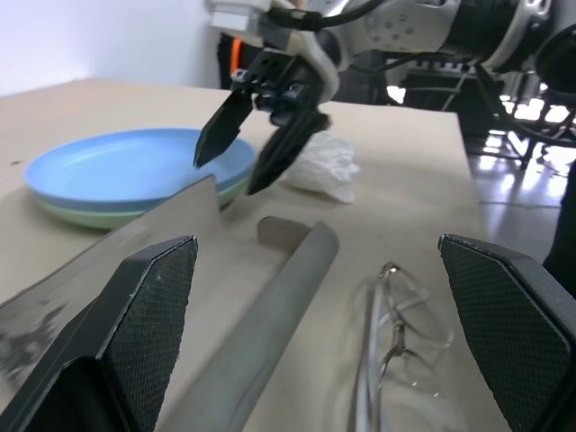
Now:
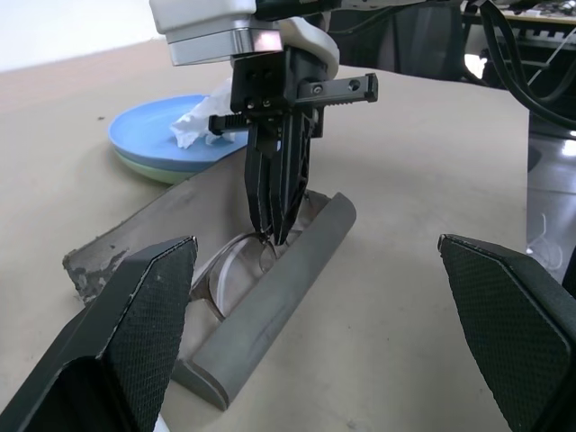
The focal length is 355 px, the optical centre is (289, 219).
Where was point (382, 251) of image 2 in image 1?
[359, 279]
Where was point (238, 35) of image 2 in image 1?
moved
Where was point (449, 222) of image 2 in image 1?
[419, 239]
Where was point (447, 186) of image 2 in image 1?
[407, 203]
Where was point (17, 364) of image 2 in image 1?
out of view
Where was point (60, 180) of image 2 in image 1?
out of view
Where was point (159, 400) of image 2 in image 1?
on the gripper
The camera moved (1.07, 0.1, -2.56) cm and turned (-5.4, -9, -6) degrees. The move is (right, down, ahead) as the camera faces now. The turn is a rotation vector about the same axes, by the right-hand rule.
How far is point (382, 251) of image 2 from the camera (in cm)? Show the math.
Match in image 1: (359, 279)
Lens distortion: small
Without the rotation = (359, 279) rotated by (5.4, 9, 6) degrees = (413, 257)
Parallax in x = 413 - 382 = 31 px
Pixels from centre = 413 - 289 = 124 px
Depth = (focal length · move right - pixels from centre · move ahead) / parallax = (355 · 1.07 - 124 · (-2.56)) / 31 = (379.85 - (-317.44)) / 31 = 697.29 / 31 = 22.5 cm
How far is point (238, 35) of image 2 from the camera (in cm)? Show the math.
Match in image 1: it moved, so can't triangulate
Estimated depth ≈ 13.5 cm
